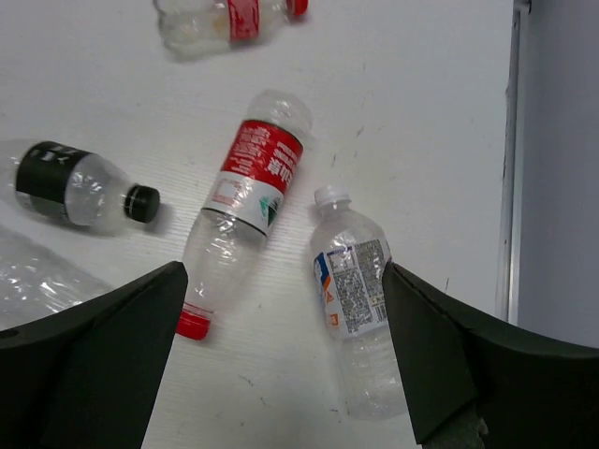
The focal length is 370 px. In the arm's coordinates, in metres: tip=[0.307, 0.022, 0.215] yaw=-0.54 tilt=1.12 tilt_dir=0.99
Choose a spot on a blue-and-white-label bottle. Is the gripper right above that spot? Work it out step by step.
Blue-and-white-label bottle: pixel (354, 304)
Where the gripper would land: (271, 296)
Gap right in the picture ≈ 0.063 m
Gap up in the picture ≈ -0.009 m
Picture right, in the arm's axes = (cos(yaw), sin(yaw)) = (cos(-0.54), sin(-0.54)) = (0.858, -0.514)
Picture up, in the arm's axes = (-sin(yaw), cos(yaw)) = (0.514, 0.858)
Move = gap right × picture right + gap up × picture up = 0.063 × (0.858, -0.514) + (-0.009) × (0.514, 0.858) = (0.049, -0.040) m
New position = tip + move = (0.307, 0.022) + (0.049, -0.040) = (0.356, -0.018) m
Distance to move = √(0.049² + (-0.040)²) = 0.063 m
Lined up (within 0.02 m)? 0.063 ≥ 0.02, so no
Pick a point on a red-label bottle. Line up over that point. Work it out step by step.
Red-label bottle: pixel (245, 192)
Where the gripper would land: (271, 296)
Gap right in the picture ≈ -0.025 m
Gap up in the picture ≈ 0.081 m
Picture right, in the arm's axes = (cos(yaw), sin(yaw)) = (cos(-0.54), sin(-0.54)) = (0.858, -0.514)
Picture up, in the arm's axes = (-sin(yaw), cos(yaw)) = (0.514, 0.858)
Move = gap right × picture right + gap up × picture up = -0.025 × (0.858, -0.514) + 0.081 × (0.514, 0.858) = (0.020, 0.082) m
New position = tip + move = (0.307, 0.022) + (0.020, 0.082) = (0.327, 0.104) m
Distance to move = √(0.020² + 0.082²) = 0.084 m
Lined up already (within 0.02 m)? 0.084 ≥ 0.02, so no
